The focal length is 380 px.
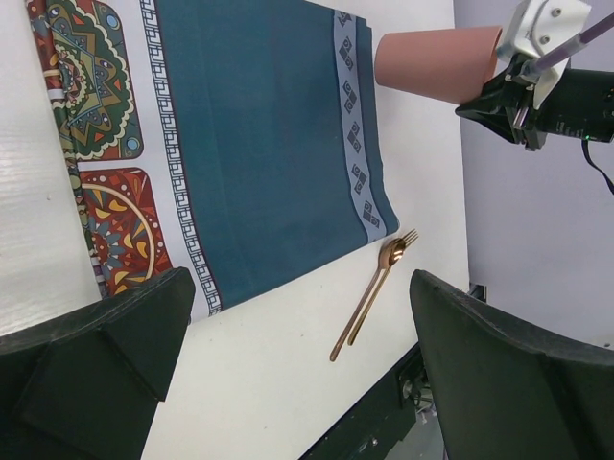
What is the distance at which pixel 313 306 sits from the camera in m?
0.450

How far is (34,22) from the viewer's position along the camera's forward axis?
23.4 centimetres

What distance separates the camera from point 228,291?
33.5 centimetres

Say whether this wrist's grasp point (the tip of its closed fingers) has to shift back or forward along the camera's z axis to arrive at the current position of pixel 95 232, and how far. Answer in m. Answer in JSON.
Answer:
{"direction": "forward", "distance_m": 0.114}

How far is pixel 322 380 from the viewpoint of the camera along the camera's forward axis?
0.470m

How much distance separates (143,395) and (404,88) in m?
0.437

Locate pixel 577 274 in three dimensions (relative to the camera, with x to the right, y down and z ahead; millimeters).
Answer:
(524, 81, 732)

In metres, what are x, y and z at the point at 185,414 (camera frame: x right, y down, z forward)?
(-0.111, 0.160, 0.329)

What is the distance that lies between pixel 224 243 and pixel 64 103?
0.525 ft

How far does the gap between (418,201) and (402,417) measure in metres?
0.366

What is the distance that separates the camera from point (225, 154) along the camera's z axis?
0.347 m

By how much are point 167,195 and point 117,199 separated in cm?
4.1

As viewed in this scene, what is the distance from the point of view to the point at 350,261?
50.1 cm

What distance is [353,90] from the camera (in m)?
0.489

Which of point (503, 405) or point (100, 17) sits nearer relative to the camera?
point (503, 405)

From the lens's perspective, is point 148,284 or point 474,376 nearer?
point 474,376

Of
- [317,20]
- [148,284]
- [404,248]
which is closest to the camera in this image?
[148,284]

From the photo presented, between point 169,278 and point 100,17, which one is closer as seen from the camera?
point 169,278

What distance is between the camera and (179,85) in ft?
1.019

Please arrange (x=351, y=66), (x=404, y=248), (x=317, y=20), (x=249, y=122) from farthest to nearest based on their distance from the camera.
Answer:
(x=404, y=248) → (x=351, y=66) → (x=317, y=20) → (x=249, y=122)

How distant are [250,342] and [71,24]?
300mm

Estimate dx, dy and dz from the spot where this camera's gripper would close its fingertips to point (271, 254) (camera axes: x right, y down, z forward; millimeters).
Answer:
(-36, 5, 232)

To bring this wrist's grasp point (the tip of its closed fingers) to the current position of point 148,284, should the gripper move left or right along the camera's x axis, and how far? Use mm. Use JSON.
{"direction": "left", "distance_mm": 47}

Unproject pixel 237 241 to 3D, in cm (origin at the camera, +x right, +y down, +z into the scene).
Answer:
(-6.9, 0.8, 35.4)

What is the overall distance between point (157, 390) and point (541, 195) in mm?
811

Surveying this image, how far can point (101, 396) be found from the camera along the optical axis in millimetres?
88

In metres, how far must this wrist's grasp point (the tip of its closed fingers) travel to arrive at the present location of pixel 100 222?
0.188
